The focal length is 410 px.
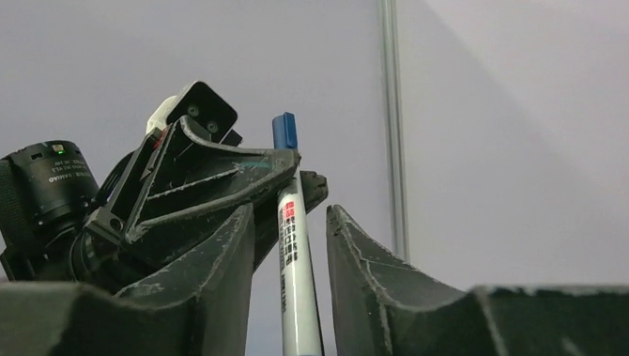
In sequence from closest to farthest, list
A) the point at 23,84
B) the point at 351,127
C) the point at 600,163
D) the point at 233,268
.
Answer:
1. the point at 233,268
2. the point at 23,84
3. the point at 600,163
4. the point at 351,127

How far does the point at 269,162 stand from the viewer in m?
0.17

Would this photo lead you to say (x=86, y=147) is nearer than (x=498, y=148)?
Yes

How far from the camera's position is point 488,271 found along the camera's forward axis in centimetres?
83.6

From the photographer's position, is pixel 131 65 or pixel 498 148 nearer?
pixel 131 65

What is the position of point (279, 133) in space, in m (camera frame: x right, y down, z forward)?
(-0.017, -0.021, 0.194)

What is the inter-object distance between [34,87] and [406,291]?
0.70m

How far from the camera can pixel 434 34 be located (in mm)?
863

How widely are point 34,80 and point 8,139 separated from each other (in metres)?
0.10

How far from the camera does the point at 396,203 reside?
3.245 ft

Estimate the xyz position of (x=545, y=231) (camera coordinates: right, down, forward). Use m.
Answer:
(0.406, 0.094, 0.732)

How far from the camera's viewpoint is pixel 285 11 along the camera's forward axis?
0.81m

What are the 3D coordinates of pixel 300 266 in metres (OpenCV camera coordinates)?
(-0.004, 0.027, 0.127)

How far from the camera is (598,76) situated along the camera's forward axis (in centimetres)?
63.6

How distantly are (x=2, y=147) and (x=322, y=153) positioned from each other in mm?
566

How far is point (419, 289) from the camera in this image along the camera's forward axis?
75 mm

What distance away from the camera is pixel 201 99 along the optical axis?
280 mm

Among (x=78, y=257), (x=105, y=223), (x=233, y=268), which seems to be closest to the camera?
(x=233, y=268)

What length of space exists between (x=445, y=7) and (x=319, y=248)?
56.7 cm

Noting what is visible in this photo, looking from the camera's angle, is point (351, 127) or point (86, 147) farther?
point (351, 127)

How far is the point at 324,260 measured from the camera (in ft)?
2.95

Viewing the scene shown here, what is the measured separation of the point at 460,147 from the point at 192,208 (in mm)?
772
